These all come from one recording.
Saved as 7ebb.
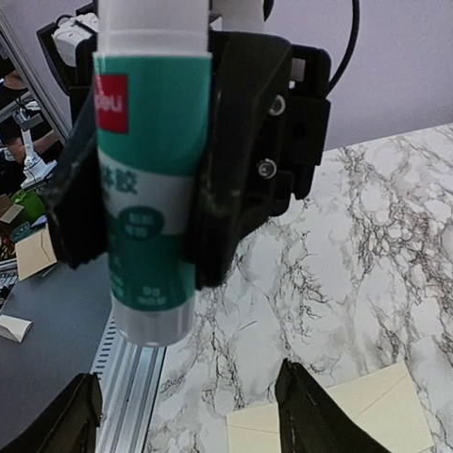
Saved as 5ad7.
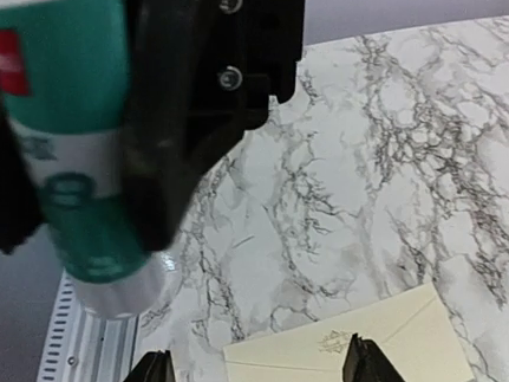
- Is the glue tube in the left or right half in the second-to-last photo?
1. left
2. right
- 1.
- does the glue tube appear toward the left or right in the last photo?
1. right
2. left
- 2.
